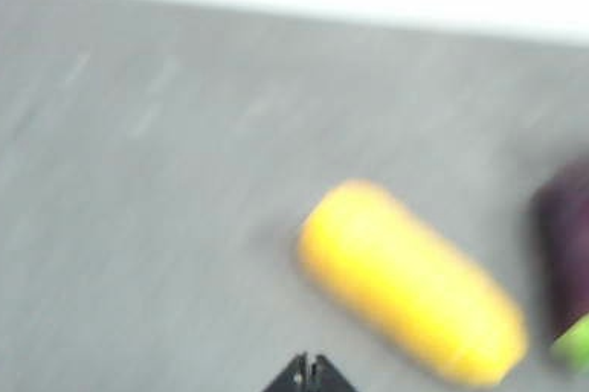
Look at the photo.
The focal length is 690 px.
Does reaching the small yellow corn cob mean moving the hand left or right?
right
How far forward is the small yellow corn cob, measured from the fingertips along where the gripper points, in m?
0.198
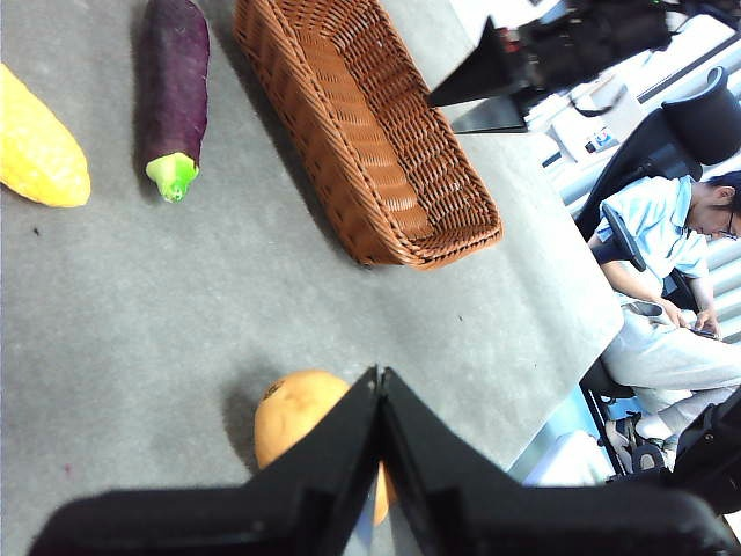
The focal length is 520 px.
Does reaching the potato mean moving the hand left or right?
left
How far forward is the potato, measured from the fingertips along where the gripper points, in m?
0.095
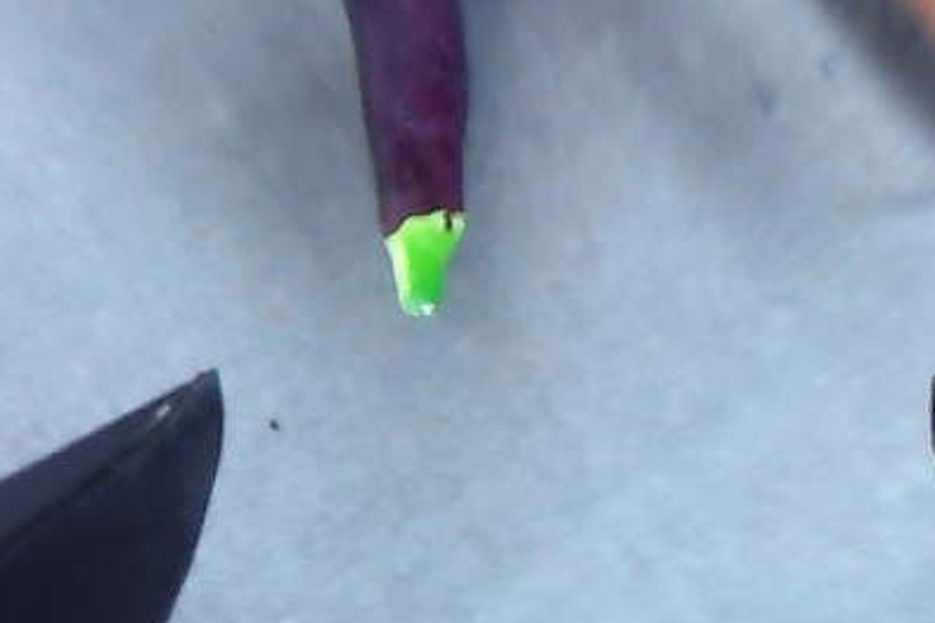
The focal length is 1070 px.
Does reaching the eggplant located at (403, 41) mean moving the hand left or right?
left
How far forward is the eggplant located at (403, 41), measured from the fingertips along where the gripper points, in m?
0.225
